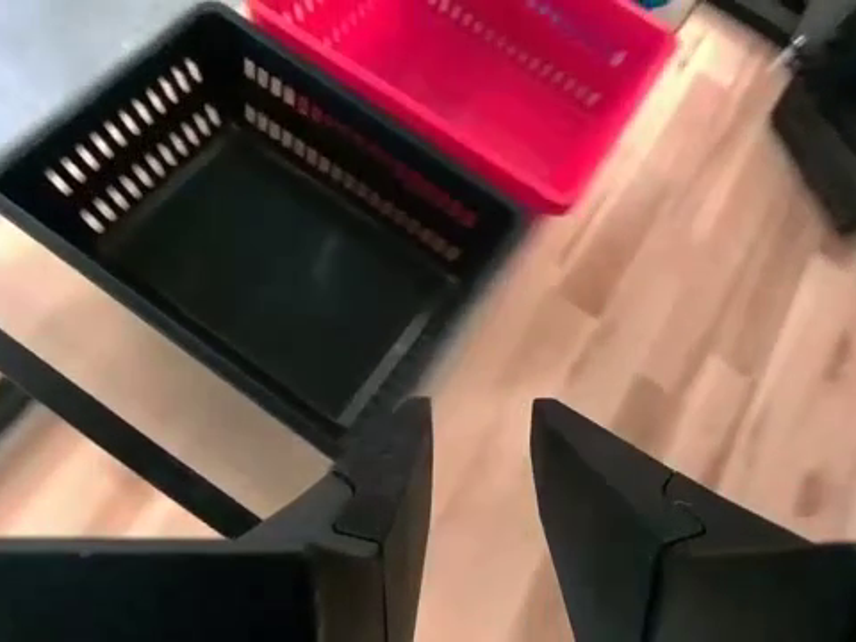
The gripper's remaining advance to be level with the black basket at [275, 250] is 14.7 cm.
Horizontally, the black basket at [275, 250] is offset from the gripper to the left.
